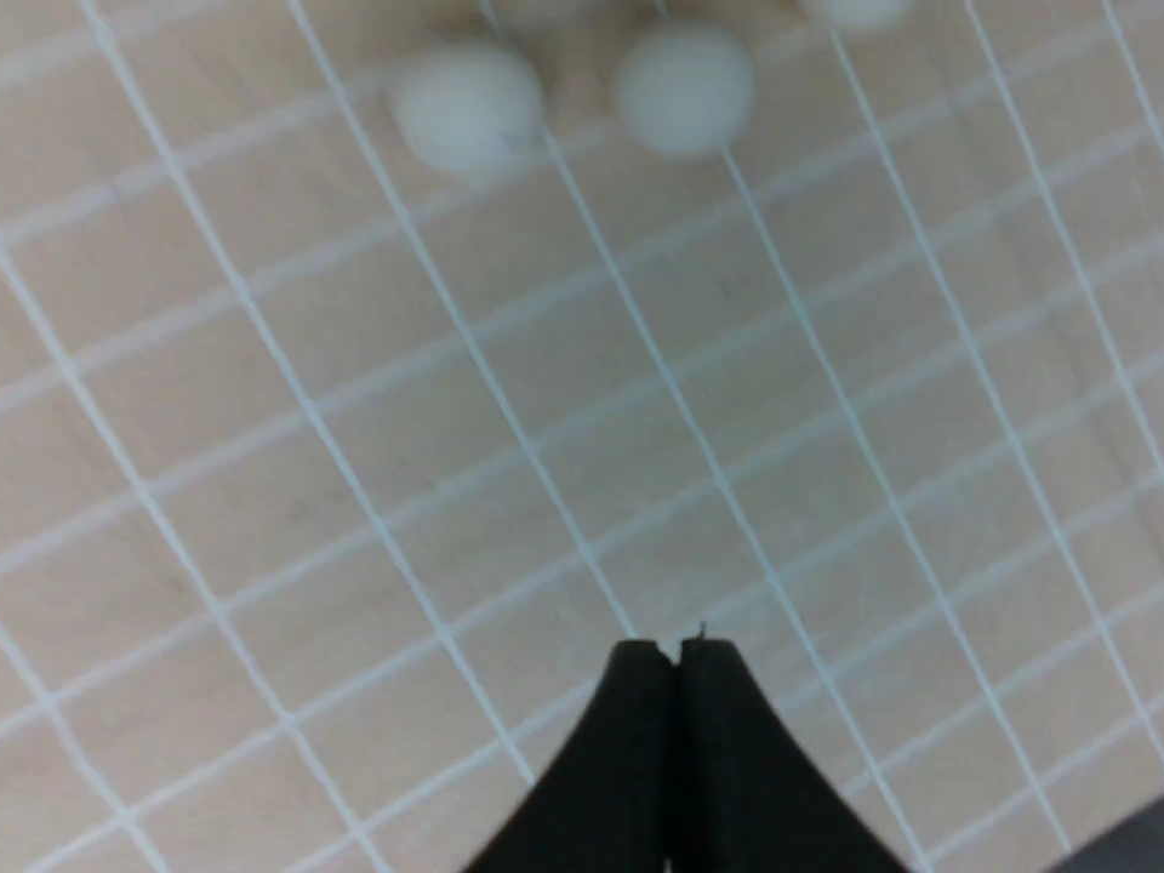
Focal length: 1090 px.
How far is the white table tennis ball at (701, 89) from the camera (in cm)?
31.1
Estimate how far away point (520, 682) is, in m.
0.323
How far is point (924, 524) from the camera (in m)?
0.358
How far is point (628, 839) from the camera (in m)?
0.078
